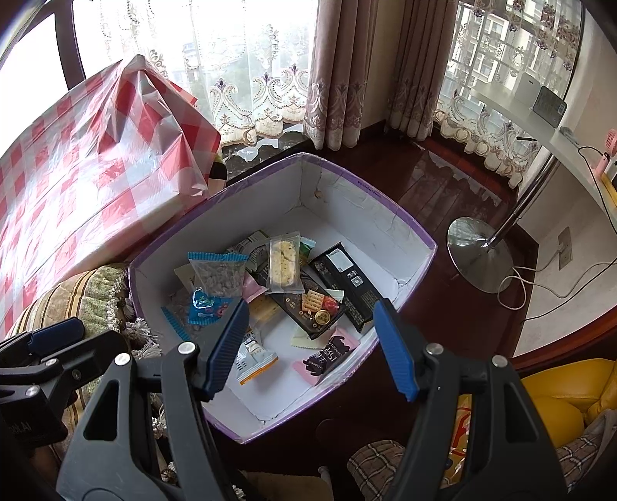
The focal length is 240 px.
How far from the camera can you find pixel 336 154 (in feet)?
4.276

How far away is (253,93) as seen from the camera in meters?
0.881

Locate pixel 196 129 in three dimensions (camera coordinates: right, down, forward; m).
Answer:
(-0.242, -0.256, 0.422)

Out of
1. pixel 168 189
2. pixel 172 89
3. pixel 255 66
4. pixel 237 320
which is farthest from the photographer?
pixel 255 66

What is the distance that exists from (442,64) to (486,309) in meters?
1.285

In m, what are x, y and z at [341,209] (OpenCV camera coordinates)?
(0.052, -0.064, 0.367)

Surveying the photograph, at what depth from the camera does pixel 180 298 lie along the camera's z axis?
298 millimetres

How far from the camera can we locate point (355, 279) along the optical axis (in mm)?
340

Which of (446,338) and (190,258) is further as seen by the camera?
(446,338)

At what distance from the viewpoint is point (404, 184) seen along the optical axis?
1292 mm

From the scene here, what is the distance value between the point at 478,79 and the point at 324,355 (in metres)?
1.578

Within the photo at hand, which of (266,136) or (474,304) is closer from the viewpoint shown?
(474,304)

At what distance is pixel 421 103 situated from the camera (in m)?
1.120

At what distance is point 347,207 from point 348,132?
92.3cm

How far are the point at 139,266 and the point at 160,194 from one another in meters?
0.094

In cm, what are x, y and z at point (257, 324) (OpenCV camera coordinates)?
(-6.7, 9.9, 30.2)

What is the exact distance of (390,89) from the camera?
1184 mm

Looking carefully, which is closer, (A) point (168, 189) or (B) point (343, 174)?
(A) point (168, 189)

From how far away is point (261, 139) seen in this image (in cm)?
112.7

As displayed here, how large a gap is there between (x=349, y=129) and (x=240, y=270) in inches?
41.09

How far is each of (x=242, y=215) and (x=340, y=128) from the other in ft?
3.038

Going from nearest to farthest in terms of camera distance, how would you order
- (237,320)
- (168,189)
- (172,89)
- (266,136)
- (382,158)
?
(237,320) < (168,189) < (172,89) < (266,136) < (382,158)

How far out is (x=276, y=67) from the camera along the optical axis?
0.829m
